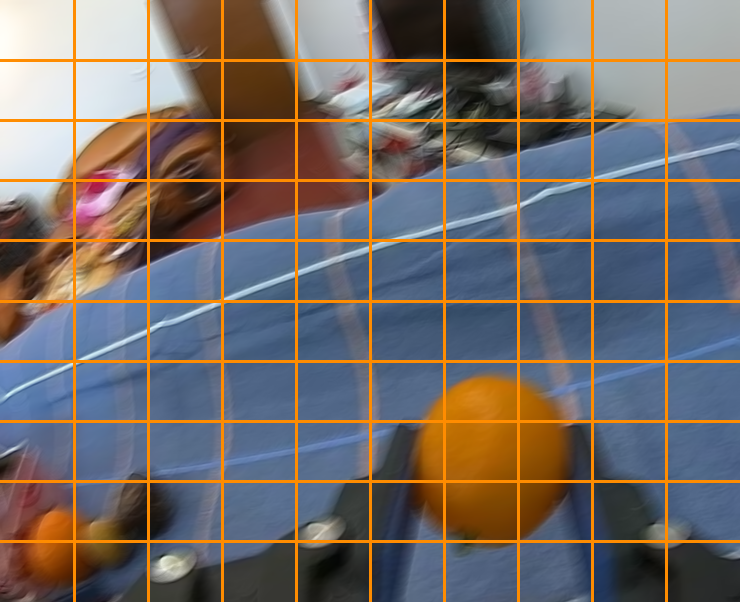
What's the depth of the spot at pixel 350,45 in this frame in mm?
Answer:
2702 millimeters
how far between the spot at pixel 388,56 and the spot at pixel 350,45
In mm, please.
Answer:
980 millimeters
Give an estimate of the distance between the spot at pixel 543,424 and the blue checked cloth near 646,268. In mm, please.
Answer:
138 millimeters
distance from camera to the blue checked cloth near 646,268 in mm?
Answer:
196 millimeters
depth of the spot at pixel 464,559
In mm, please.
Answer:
160 millimeters
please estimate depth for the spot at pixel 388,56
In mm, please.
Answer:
1885 millimeters
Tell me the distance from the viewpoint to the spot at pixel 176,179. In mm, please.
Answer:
2995 millimeters
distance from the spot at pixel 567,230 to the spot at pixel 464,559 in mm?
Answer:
145 millimeters
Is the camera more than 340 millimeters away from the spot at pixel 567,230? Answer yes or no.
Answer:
No
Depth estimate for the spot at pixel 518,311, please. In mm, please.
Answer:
218 millimeters
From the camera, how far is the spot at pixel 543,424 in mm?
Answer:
96 millimeters
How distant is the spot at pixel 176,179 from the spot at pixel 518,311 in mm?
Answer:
3172 millimeters
